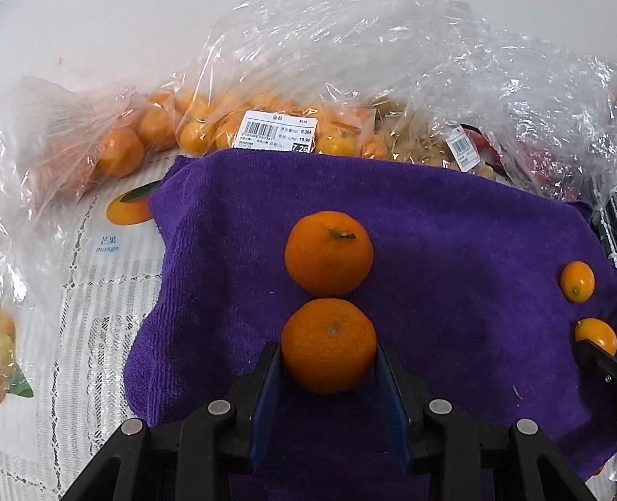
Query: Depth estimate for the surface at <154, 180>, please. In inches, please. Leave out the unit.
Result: 7.9
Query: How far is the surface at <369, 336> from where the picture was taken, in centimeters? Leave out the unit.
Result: 11.1
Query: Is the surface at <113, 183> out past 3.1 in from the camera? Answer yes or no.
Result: Yes.
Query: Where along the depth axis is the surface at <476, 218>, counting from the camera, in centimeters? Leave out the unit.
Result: 19.8
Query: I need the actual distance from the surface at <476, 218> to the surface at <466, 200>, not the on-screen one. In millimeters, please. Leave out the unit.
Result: 17
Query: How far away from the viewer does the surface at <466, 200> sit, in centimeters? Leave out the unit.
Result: 19.3
